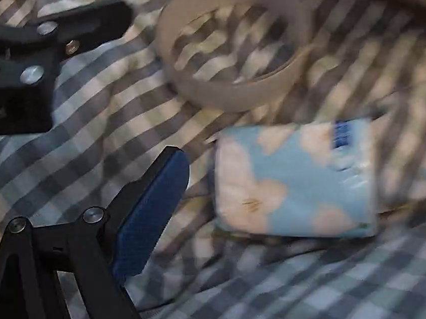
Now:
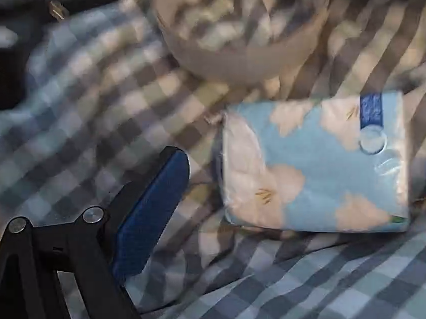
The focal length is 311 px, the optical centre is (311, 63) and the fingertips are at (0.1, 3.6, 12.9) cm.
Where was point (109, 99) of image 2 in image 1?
[116, 120]
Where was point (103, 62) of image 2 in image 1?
[111, 86]
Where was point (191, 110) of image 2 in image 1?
[188, 131]
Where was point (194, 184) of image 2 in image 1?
[190, 197]
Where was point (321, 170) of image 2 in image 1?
[301, 184]
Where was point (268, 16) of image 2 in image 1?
[257, 50]
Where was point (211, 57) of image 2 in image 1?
[207, 86]
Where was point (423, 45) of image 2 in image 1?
[394, 76]
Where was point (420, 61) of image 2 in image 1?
[390, 90]
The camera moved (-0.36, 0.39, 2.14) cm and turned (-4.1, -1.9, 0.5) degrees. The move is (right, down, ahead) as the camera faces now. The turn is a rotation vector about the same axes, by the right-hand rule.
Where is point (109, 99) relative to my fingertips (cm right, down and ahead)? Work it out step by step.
Same point in image 1: (116, 120)
Lens distortion: significant, but it mostly cancels in the depth
With the camera's turn undone = (116, 120) rotated by (4.1, 1.9, -0.5) degrees = (132, 98)
Disparity in x = 132 − 109 = 23 px
Pixels from centre = 132 − 311 = -179 px
Depth = (focal length × move right − pixels from centre × move ahead) / disparity = (311 × (-0.36) − (-179) × 2.14) / 23 = (-111.96 − (-383.06)) / 23 = 271.1 / 23 = 11.8 cm
Right of the camera ≈ -9.1 cm
Down from the camera ≈ 1.6 cm
Offset = (right, down, depth) − fingertips = (-9.1, 1.6, 11.8) − (0.1, 3.6, 12.9) = (-9.2, -2.0, -1.1) cm
Would the fingertips close on that exact spot? no
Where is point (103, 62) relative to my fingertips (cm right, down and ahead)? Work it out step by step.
Same point in image 1: (111, 86)
Lens distortion: significant, but it mostly cancels in the depth
With the camera's turn undone = (111, 86) rotated by (4.1, 1.9, -0.5) degrees = (126, 65)
Disparity in x = 126 − 103 = 23 px
Pixels from centre = 126 − 311 = -185 px
Depth = (focal length × move right − pixels from centre × move ahead) / disparity = (311 × (-0.36) − (-185) × 2.14) / 23 = (-111.96 − (-395.9)) / 23 = 283.94 / 23 = 12.3 cm
Right of the camera ≈ -9.8 cm
Down from the camera ≈ -0.1 cm
Offset = (right, down, depth) − fingertips = (-9.8, -0.1, 12.3) − (0.1, 3.6, 12.9) = (-9.9, -3.7, -0.6) cm
Would the fingertips close on that exact spot? no
